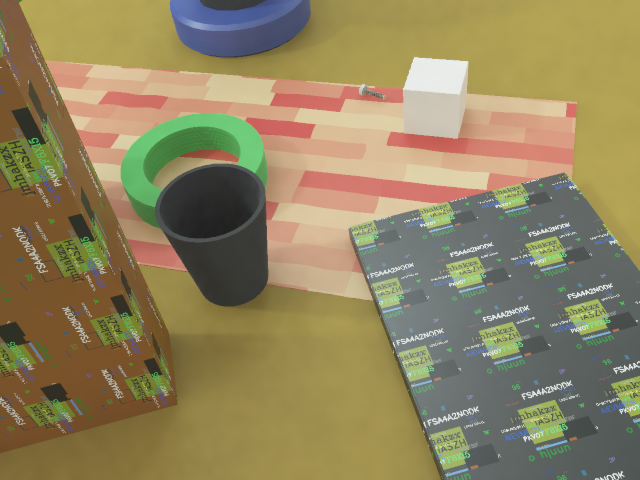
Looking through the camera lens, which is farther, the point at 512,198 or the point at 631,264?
the point at 512,198

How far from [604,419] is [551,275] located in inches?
3.96

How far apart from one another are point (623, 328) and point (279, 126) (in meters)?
0.32

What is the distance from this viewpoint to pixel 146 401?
41.2 centimetres

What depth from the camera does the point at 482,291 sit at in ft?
1.45

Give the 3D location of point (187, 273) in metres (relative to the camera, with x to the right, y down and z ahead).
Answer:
(-0.093, 0.024, 0.493)

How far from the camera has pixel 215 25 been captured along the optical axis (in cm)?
64.9

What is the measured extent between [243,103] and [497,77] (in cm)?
22.3

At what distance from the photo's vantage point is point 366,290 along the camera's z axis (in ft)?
1.53

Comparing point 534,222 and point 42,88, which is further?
point 534,222

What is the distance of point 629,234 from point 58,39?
582 mm

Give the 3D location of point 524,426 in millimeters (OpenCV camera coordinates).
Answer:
(110, 100, 378)

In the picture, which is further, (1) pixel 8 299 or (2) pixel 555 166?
(2) pixel 555 166

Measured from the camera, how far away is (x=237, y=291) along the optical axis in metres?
0.46

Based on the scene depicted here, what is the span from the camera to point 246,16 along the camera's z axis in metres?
0.65

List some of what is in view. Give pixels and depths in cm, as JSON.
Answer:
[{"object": "block", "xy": [435, 97], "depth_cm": 53.5}]

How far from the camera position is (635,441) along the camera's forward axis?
0.37 meters

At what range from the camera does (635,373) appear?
392 millimetres
